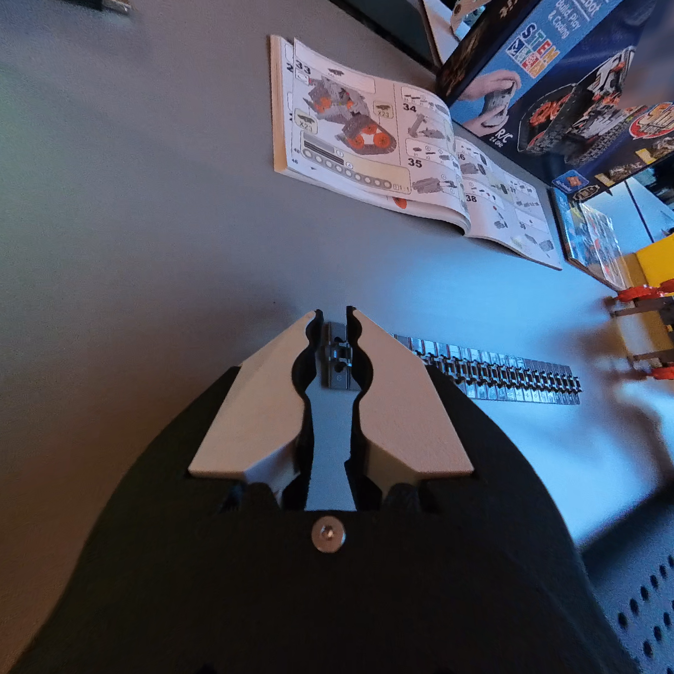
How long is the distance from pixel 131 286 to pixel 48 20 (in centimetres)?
14.1

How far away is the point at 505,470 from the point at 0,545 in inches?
5.75

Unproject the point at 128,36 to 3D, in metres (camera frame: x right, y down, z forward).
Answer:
(-0.114, -0.164, 0.155)

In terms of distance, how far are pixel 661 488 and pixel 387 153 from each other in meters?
0.462

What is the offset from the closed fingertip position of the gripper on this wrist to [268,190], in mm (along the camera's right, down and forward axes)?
(-41, -75, 19)

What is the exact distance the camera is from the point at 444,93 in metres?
0.310

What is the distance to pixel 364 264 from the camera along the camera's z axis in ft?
0.636

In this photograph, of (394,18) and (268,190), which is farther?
(394,18)

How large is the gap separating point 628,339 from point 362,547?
0.541m

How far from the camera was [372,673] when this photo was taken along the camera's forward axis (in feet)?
0.121

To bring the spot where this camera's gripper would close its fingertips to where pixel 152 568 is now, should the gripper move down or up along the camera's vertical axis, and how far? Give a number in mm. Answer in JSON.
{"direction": "down", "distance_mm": 52}

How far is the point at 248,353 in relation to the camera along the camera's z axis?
139mm

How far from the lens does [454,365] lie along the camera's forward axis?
20.4 centimetres

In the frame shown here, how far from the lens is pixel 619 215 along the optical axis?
0.578 m

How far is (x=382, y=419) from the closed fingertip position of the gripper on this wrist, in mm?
86

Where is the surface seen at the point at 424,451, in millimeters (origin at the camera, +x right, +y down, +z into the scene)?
(21, 28, 68)

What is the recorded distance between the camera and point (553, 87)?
29.4 centimetres

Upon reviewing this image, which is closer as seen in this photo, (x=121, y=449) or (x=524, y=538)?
(x=524, y=538)

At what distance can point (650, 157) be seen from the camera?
1.236 ft

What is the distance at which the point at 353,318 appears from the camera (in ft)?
0.401

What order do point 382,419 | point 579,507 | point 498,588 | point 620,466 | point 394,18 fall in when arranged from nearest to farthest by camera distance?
point 498,588, point 382,419, point 579,507, point 620,466, point 394,18

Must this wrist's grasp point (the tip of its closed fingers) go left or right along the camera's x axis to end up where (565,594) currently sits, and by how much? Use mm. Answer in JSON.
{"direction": "right", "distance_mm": 38}

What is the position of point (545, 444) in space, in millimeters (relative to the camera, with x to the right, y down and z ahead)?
(174, 89, 236)

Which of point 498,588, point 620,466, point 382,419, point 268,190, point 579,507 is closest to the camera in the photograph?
point 498,588

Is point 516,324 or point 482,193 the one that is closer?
point 516,324

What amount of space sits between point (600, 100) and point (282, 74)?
349 mm

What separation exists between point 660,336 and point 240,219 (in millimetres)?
687
